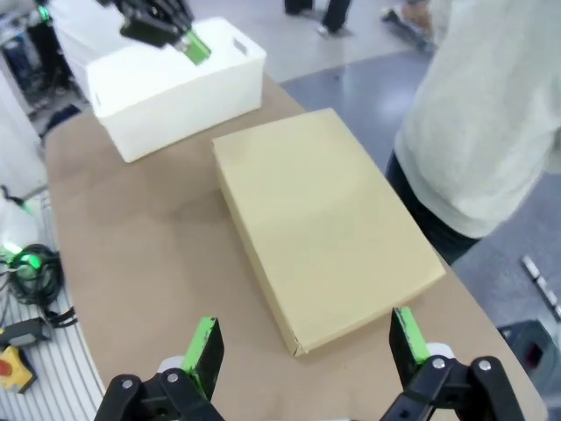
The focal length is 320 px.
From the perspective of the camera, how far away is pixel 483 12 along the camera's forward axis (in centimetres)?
34.4

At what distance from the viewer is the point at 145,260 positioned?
506mm

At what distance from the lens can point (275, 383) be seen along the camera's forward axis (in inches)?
16.35

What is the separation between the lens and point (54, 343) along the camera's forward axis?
1.731ft

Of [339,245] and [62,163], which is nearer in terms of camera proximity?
[339,245]

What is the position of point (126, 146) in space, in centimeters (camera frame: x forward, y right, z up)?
(57.4, -30.5, 14.1)

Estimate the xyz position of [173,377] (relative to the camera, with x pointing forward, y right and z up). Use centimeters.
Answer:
(8.8, -3.4, -5.1)

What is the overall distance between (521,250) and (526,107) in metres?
1.602

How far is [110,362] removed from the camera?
417mm

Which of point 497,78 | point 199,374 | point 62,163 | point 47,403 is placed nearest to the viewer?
point 199,374

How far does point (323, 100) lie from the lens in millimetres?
2217

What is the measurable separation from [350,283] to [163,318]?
291 mm

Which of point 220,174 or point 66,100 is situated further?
point 66,100

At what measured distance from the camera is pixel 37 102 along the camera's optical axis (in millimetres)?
2108

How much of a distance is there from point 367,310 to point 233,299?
215mm

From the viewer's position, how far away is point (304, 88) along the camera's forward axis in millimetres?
2290

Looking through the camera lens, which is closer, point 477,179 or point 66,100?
point 477,179

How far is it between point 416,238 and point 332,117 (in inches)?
9.60

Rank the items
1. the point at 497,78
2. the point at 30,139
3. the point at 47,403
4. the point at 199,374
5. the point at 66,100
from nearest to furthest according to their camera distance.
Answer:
the point at 199,374
the point at 497,78
the point at 47,403
the point at 30,139
the point at 66,100

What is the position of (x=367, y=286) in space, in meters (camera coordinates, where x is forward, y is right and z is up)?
(0.370, 0.106, -0.083)

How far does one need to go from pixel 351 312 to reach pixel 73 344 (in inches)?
22.48

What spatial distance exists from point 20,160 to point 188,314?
1.701 m

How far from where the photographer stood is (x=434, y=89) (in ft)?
1.700
